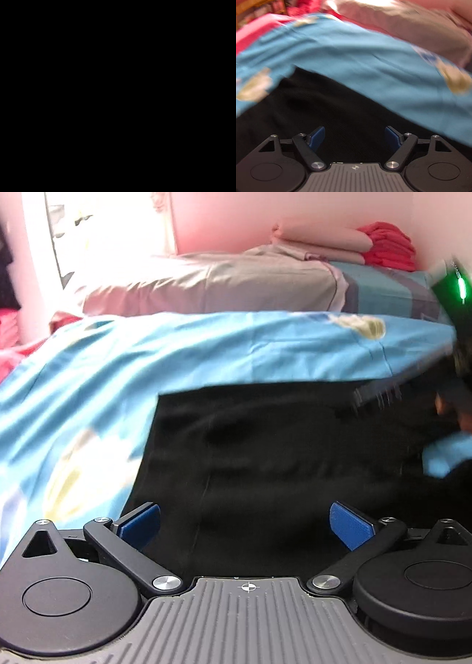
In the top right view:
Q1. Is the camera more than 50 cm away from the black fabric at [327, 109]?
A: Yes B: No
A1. B: No

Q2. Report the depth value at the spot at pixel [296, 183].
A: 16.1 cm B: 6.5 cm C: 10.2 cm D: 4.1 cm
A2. D: 4.1 cm

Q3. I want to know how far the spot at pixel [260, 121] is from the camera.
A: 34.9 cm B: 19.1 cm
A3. B: 19.1 cm

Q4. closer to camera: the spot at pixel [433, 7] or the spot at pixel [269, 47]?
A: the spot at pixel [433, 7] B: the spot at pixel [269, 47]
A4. B: the spot at pixel [269, 47]

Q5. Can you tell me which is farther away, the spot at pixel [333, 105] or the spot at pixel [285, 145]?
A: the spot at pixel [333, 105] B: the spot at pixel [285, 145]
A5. A: the spot at pixel [333, 105]

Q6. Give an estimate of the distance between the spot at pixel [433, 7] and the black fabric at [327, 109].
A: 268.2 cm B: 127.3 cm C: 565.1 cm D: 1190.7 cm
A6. B: 127.3 cm

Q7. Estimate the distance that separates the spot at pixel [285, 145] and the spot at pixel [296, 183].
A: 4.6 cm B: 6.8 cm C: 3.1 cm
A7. A: 4.6 cm

